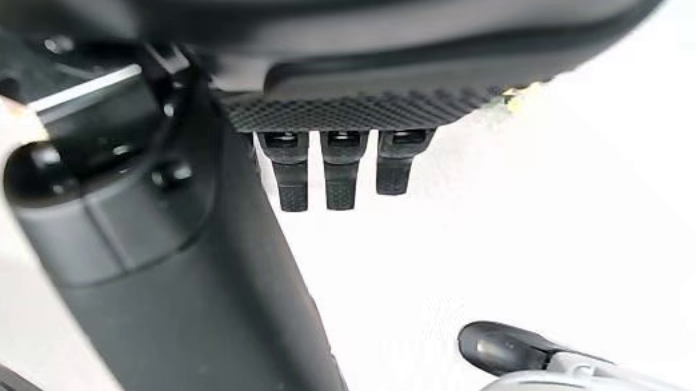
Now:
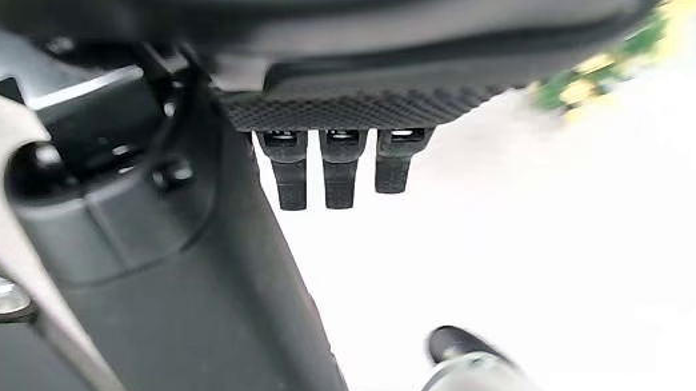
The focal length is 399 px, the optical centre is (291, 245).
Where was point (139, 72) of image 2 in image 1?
on the gripper
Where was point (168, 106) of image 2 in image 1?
on the gripper
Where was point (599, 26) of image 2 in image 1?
on the gripper
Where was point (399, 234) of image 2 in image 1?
[401, 254]
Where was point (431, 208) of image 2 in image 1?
[421, 224]
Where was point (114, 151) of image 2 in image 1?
on the gripper
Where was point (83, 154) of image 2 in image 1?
on the gripper
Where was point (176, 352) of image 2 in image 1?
on the gripper
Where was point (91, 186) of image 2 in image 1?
on the gripper
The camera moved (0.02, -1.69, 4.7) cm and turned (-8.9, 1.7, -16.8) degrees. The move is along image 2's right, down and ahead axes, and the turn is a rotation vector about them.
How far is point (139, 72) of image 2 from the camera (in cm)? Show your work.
Same point in image 1: it moves with the camera, so can't triangulate
Depth ≈ 5.1 cm
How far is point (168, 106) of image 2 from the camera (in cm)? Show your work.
Same point in image 1: it moves with the camera, so can't triangulate
Depth ≈ 5.5 cm
